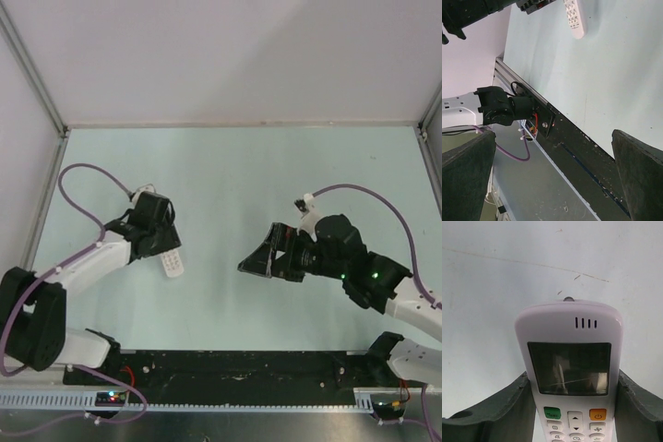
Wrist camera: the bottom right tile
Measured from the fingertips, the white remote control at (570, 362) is 45 mm away.
